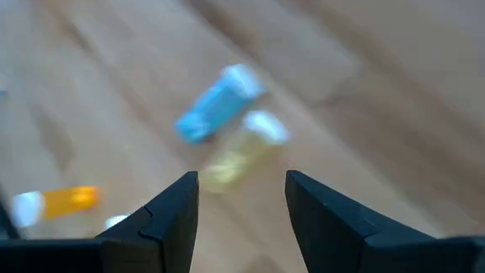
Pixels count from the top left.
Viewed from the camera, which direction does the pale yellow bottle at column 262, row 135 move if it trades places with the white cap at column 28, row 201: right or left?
Left.
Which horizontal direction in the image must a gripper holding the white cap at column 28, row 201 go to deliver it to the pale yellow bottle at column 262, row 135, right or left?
Right.
